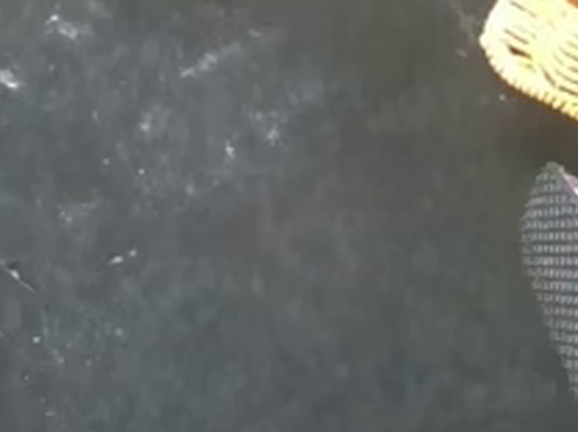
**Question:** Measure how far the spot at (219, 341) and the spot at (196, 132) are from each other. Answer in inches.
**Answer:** 3.4 in.

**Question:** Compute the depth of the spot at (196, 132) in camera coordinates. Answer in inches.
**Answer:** 14.1 in.

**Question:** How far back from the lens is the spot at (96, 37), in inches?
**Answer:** 15.1 in.

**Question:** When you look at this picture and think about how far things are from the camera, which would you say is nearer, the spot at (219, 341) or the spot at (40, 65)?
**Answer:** The spot at (219, 341).

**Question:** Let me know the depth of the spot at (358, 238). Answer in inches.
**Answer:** 13.0 in.

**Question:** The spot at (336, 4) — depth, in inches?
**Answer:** 14.8 in.

